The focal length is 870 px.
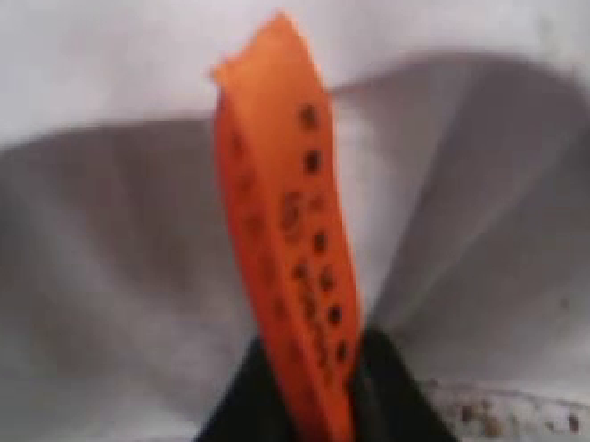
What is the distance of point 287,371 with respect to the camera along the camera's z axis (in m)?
0.094

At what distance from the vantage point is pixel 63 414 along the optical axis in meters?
0.128

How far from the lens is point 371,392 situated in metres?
0.098

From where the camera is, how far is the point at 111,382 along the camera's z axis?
0.415 feet

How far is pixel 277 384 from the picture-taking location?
3.88 inches

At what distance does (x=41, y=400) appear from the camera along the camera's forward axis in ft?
0.418
